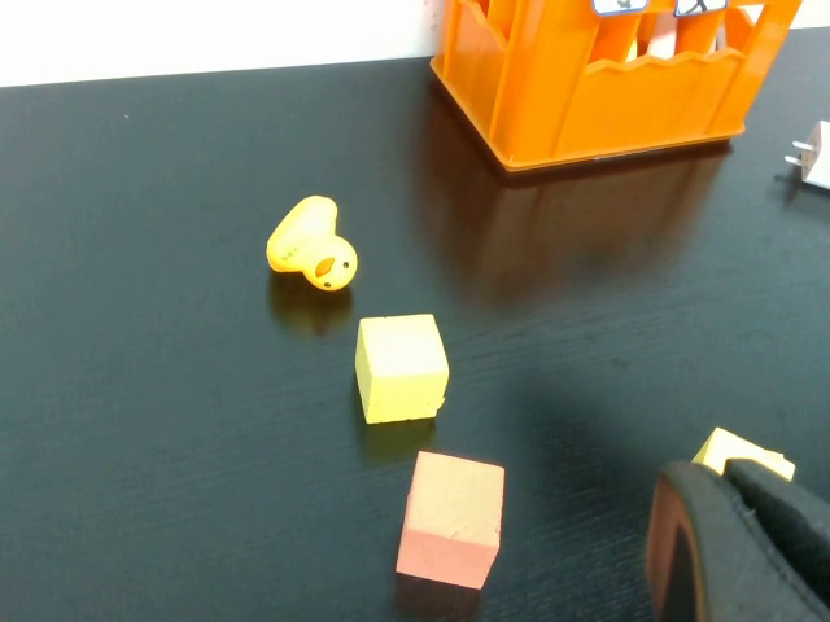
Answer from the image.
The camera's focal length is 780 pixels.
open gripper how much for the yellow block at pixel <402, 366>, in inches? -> Something like 1.7 inches.
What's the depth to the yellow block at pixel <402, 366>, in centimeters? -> The depth is 34.9 centimeters.
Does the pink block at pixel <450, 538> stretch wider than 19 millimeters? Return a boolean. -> true
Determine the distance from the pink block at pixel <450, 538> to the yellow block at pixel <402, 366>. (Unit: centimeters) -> Approximately 8.2 centimeters.
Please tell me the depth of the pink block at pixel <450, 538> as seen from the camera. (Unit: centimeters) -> Somewhere near 29.9 centimeters.
